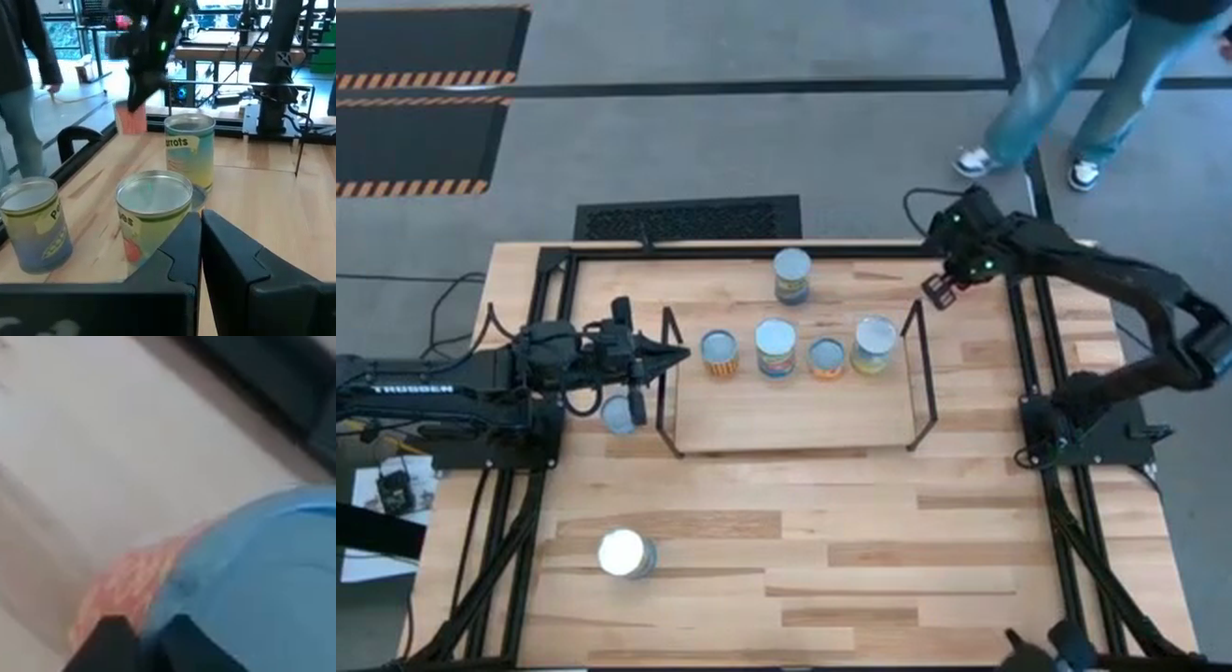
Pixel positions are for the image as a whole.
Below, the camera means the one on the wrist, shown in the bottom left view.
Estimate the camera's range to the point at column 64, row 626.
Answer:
~7.8in
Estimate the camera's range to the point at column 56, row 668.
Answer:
~7.8in
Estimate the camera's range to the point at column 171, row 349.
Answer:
~8.6in
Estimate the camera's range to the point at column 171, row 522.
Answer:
~8.4in
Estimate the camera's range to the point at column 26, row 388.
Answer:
~8.1in
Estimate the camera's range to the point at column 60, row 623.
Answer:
~7.8in
